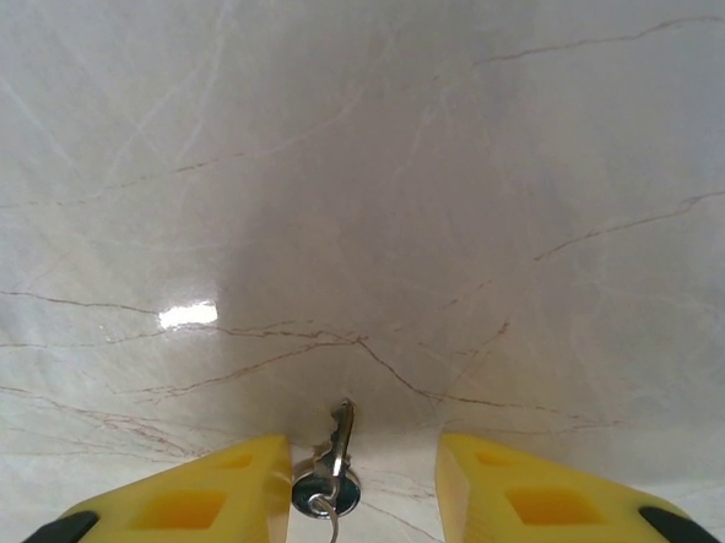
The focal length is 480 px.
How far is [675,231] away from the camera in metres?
0.070

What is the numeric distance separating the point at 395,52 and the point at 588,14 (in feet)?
0.078

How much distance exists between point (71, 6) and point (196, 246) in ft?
0.119

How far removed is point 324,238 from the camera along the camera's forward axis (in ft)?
0.245

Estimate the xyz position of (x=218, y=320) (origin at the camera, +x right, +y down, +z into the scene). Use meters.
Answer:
(-0.025, 0.008, 0.083)

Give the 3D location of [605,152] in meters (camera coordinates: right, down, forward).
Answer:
(0.033, -0.016, 0.066)

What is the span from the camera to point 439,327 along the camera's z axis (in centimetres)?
8.0

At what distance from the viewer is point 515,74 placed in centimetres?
6.3

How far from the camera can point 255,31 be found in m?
0.063

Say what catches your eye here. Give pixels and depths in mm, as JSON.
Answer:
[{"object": "marble-look table", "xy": [459, 166], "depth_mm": 69}, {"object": "key", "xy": [339, 441], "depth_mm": 91}]

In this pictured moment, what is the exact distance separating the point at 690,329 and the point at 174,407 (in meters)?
0.092

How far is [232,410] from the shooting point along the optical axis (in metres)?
0.091

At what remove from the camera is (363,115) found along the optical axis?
67 mm

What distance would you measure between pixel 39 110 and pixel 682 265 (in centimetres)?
9.8

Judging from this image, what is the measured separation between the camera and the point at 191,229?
7.6 cm

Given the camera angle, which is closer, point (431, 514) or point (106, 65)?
point (106, 65)
